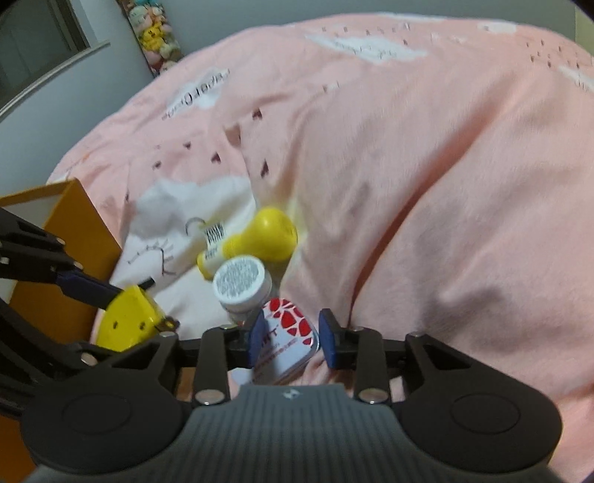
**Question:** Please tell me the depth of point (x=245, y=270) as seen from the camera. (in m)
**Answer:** 0.187 m

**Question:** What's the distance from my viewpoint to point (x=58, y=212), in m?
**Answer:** 0.169 m

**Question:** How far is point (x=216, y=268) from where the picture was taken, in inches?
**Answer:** 8.2 in

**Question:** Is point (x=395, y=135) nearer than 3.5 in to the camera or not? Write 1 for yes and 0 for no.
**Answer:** 0

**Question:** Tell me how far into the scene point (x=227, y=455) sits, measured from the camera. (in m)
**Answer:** 0.036 m

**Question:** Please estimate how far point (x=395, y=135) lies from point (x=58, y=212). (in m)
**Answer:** 0.254 m

